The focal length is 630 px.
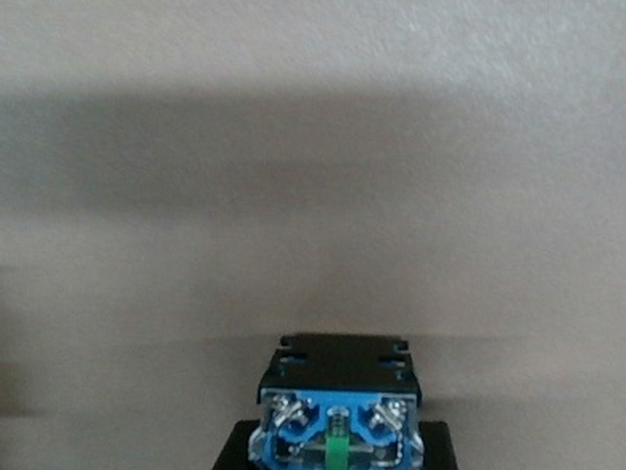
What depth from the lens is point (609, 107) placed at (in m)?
0.142

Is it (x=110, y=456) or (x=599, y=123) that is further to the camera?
(x=110, y=456)

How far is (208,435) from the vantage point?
169 millimetres

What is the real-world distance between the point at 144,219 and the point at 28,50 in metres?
0.046

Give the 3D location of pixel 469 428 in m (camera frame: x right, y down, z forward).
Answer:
(0.042, 0.052, 0.164)

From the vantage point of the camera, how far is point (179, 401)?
0.167 m

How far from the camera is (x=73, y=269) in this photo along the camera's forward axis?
0.160 meters

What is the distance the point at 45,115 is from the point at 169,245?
0.041 meters

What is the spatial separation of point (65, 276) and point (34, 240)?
0.036 ft

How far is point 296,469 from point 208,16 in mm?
103

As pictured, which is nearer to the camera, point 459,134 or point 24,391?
point 459,134

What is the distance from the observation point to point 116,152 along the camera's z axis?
153mm

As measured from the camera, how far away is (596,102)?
0.466 feet

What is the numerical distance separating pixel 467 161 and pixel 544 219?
0.025 meters

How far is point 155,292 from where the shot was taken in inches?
6.31

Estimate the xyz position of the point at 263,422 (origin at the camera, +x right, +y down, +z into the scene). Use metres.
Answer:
(-0.011, 0.041, 0.140)

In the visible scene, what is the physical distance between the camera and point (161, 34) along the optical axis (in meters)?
0.146

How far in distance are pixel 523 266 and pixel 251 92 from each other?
79mm

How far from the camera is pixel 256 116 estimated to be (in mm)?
149

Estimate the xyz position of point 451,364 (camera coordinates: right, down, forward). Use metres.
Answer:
(0.036, 0.034, 0.160)
